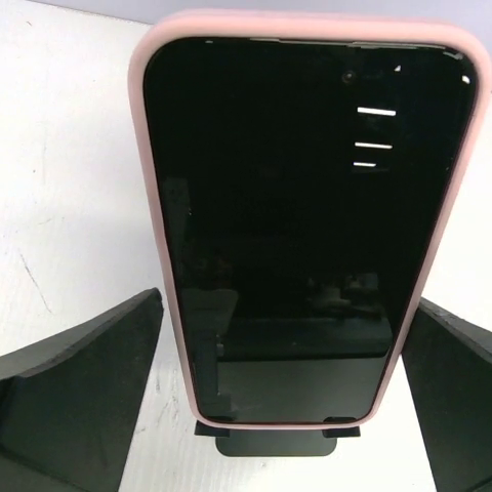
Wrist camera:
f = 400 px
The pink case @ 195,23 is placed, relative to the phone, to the left in this shot.
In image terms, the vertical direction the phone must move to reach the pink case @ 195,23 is up.
